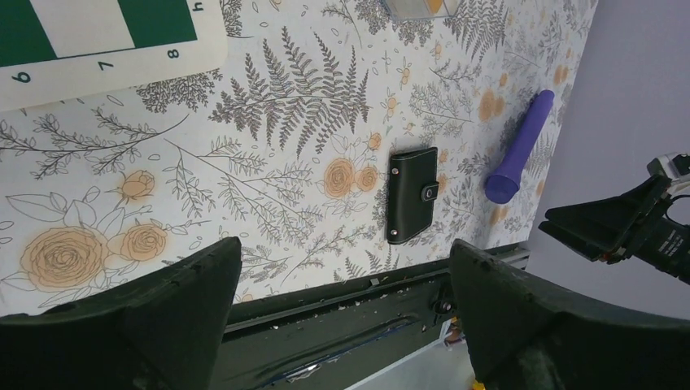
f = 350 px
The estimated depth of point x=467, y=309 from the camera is 12.1 centimetres.
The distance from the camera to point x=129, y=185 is 21.7 centimetres.
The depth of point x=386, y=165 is 38.4 centimetres.
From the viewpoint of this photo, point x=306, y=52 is 27.8 centimetres away.
